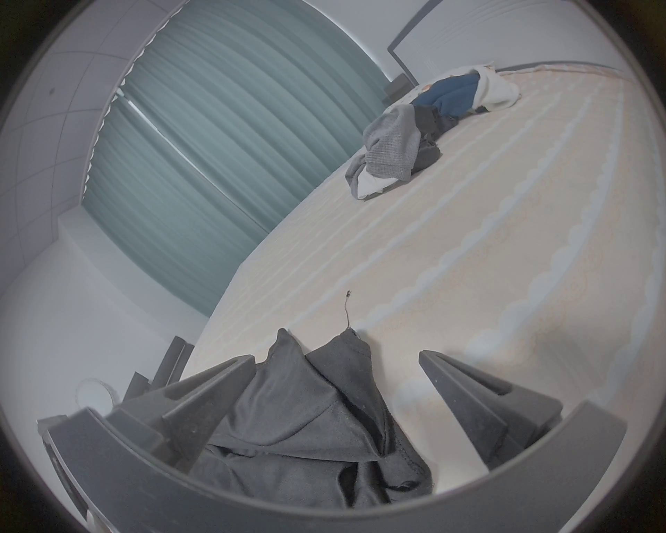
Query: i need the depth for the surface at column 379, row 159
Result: 291 millimetres
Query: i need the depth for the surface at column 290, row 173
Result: 1403 millimetres
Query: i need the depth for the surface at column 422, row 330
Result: 130 millimetres
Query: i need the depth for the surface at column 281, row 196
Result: 1499 millimetres
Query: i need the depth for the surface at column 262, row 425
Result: 160 millimetres
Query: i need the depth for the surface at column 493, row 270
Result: 112 millimetres
